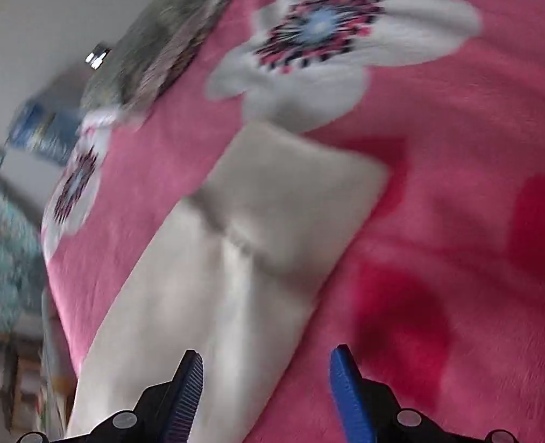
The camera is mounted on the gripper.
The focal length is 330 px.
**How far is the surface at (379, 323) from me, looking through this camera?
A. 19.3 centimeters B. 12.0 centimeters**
B

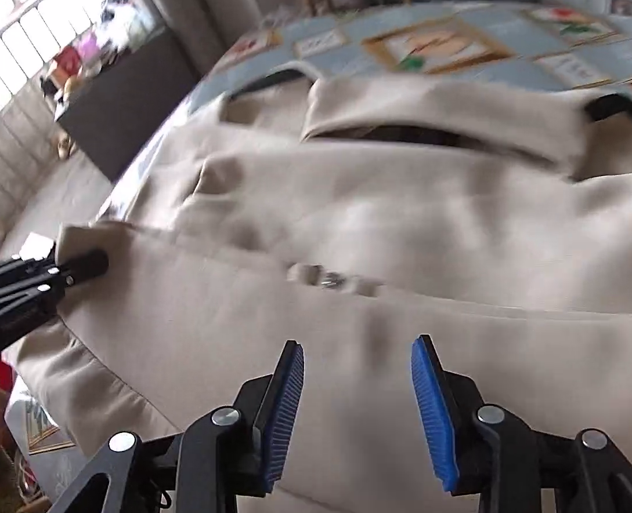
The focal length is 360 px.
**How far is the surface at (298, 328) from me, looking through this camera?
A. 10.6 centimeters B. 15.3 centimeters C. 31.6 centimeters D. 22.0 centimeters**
B

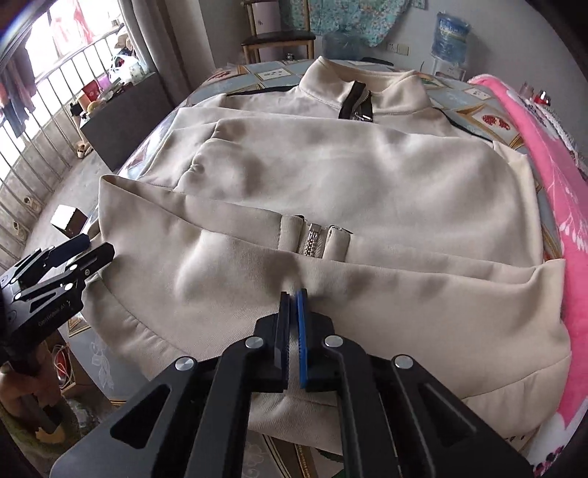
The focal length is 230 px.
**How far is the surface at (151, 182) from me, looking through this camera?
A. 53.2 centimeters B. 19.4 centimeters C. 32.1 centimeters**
B

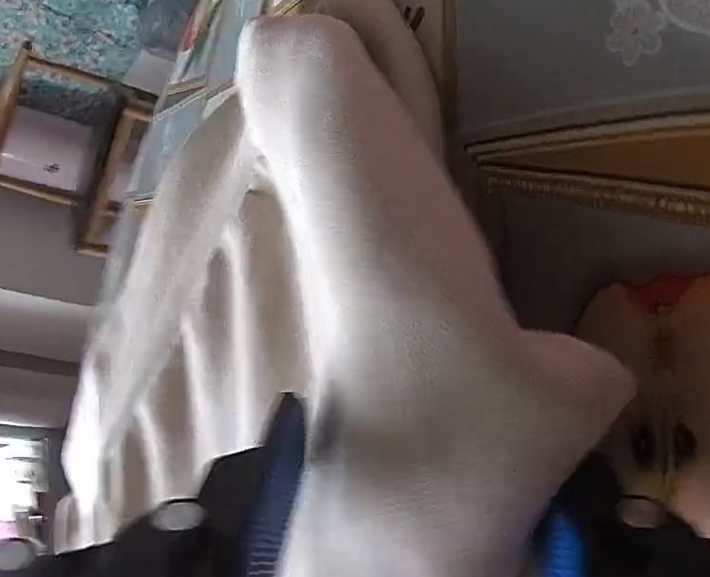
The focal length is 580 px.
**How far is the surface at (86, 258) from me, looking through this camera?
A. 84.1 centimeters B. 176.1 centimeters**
B

